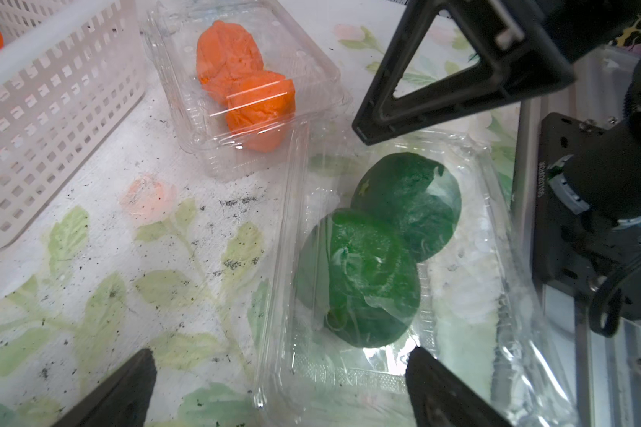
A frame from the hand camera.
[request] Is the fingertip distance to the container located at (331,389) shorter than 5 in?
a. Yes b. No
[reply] a
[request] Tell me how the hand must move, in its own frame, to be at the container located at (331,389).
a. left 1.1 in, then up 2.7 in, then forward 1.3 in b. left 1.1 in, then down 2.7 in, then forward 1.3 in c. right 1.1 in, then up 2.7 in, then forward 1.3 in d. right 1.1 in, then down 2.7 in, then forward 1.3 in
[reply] d
